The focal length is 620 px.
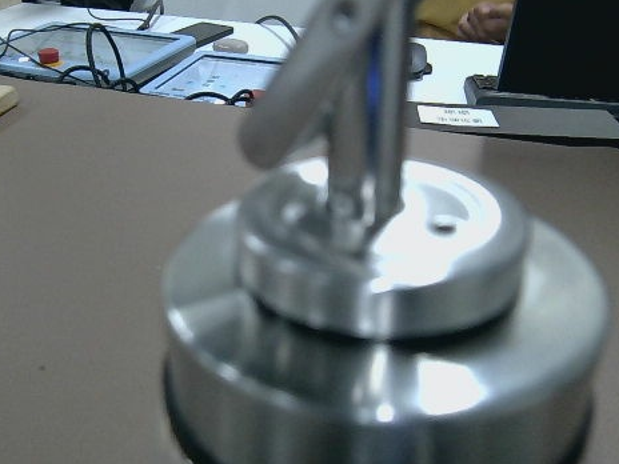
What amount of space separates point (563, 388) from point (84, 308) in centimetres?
23.4

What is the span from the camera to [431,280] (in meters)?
0.16

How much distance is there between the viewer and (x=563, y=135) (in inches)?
24.73

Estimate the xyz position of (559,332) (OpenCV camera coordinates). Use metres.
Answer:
(0.087, 0.035, 0.217)

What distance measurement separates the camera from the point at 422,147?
0.51 metres

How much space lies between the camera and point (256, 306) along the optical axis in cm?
17.4

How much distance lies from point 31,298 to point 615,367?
0.30m

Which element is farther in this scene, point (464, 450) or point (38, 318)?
point (38, 318)

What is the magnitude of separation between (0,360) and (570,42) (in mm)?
479

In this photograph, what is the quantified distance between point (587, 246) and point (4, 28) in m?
1.12

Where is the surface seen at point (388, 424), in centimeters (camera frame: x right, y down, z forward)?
(2.0, 4.8, 15.3)

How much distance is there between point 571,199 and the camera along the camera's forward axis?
44.5 cm

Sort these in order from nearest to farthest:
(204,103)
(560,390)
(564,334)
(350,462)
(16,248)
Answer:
(350,462), (560,390), (564,334), (16,248), (204,103)

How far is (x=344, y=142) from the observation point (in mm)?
159

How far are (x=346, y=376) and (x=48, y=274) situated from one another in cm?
24.5

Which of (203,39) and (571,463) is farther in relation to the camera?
(203,39)

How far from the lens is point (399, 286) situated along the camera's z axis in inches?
6.17

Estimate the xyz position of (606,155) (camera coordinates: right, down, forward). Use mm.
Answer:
(239, -62, 507)

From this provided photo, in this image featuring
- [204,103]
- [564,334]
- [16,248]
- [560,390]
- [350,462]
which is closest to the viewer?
[350,462]

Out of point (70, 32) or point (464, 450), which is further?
point (70, 32)

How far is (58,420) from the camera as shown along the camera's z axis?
0.26 meters

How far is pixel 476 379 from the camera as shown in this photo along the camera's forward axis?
0.17m

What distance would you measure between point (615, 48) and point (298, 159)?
28.2 cm
